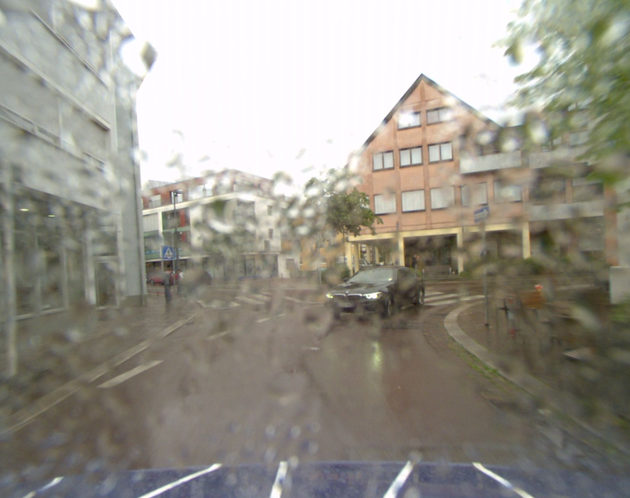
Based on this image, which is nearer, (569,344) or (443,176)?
(569,344)

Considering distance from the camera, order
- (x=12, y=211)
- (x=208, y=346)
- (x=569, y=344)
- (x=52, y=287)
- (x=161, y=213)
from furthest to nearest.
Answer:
1. (x=161, y=213)
2. (x=52, y=287)
3. (x=12, y=211)
4. (x=208, y=346)
5. (x=569, y=344)

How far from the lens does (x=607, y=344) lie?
343 cm

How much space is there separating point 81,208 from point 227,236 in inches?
1103

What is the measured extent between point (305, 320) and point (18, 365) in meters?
7.23

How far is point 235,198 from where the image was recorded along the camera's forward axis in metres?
41.7

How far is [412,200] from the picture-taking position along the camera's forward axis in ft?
93.5

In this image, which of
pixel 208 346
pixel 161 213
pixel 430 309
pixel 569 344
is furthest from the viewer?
pixel 161 213

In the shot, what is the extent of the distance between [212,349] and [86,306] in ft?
19.0

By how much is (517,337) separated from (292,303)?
1095 cm

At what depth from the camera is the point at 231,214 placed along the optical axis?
4197cm

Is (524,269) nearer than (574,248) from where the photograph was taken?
Yes

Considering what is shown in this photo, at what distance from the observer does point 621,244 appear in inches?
343

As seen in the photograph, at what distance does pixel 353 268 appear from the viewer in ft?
98.1

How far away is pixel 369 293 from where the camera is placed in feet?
35.3

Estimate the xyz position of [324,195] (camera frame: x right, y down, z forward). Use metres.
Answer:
(0.34, -2.57, 18.67)

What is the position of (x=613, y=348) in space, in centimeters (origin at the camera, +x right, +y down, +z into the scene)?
(252, 86, 339)

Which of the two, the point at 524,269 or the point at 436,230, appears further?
the point at 436,230

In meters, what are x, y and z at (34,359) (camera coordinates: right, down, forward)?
(-5.58, 2.19, 6.89)

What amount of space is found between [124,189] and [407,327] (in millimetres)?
14997

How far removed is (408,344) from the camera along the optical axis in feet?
25.7

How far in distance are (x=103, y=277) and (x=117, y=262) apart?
315 centimetres

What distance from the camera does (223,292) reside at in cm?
2483
